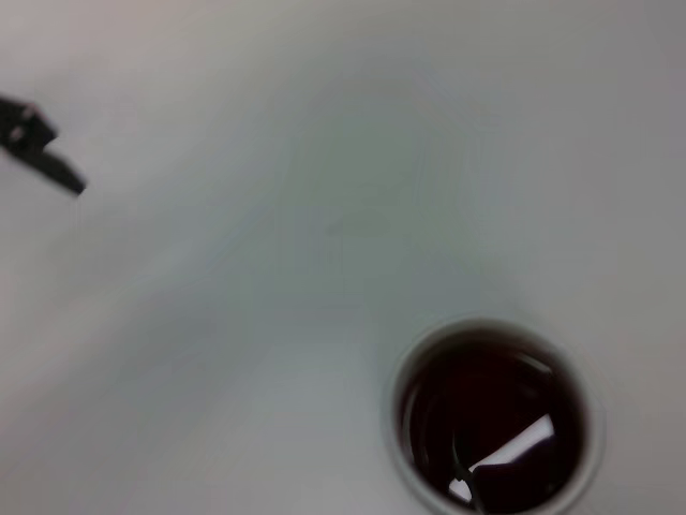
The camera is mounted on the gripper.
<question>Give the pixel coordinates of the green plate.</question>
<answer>No green plate visible.</answer>
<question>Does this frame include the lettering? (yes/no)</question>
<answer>No.</answer>
<question>Estimate depth: the dark liquid. No need to be exact.</question>
<answer>~0.27 m.</answer>
